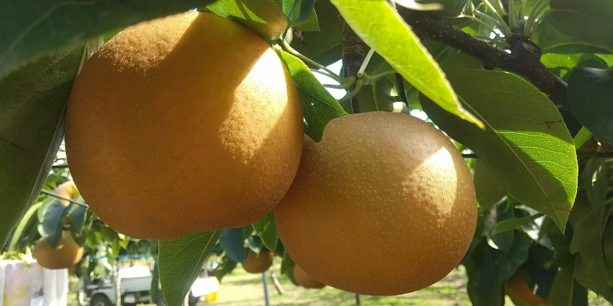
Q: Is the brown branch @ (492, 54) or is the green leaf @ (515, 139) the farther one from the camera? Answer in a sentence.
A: The brown branch, it's more distant.
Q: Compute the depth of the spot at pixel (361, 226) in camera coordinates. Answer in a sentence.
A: It's 31.8 centimetres away.
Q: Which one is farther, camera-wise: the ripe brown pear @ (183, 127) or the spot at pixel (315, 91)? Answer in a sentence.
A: The spot at pixel (315, 91), it's more distant.
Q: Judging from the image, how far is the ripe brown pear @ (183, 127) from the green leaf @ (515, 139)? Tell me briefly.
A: Just about 19.6 centimetres.
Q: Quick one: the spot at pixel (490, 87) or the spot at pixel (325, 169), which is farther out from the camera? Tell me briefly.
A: Looks like the spot at pixel (490, 87).
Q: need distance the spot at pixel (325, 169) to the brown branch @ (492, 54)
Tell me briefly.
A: Best guess: 19.5 centimetres.
